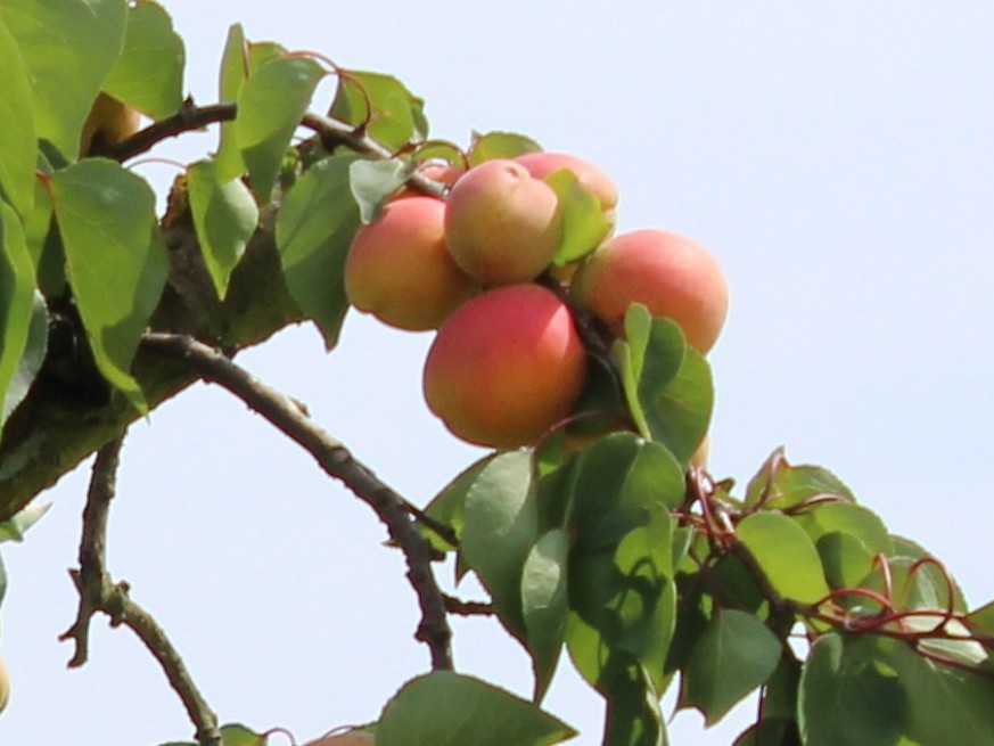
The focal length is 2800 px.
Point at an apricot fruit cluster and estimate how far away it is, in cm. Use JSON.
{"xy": [506, 298], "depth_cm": 78.1}
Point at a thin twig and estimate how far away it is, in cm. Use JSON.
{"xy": [331, 466], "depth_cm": 86.6}
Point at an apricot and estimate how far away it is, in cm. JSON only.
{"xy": [506, 367], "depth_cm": 76.4}
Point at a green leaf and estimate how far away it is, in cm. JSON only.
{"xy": [112, 261], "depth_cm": 76.9}
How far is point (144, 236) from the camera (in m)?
0.768
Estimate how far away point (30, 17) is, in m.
0.724
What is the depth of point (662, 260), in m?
0.787
